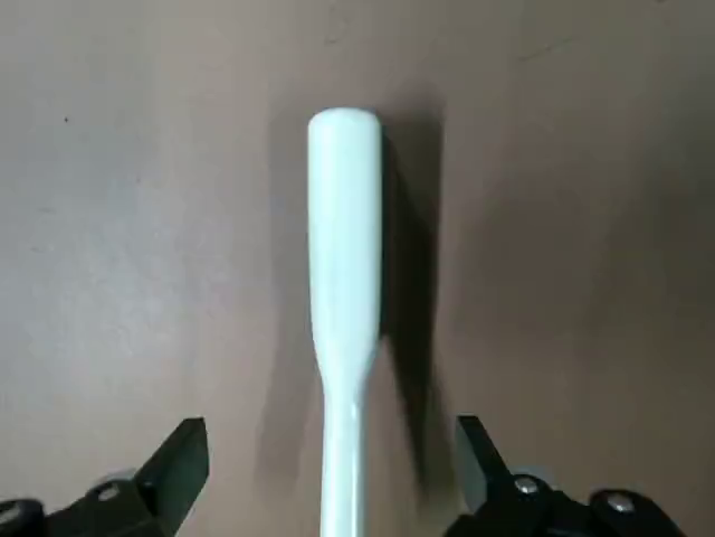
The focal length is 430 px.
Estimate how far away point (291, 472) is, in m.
0.309
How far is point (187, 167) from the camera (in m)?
0.286
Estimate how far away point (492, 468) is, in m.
0.107
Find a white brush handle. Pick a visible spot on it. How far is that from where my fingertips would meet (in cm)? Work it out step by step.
Where the fingertips would meet: at (335, 422), depth ~ 15.6 cm
White brush handle: at (343, 134), depth ~ 21.7 cm
Forward = object depth - fingertip depth = 21.7 - 15.6 = 6.1 cm
Right of the fingertips ~ 0.1 cm
Down from the fingertips ~ -12.3 cm
Distance = sqrt(forward**2 + right**2 + down**2) = sqrt(6.1**2 + 0.1**2 + (-12.3)**2) = 13.7 cm
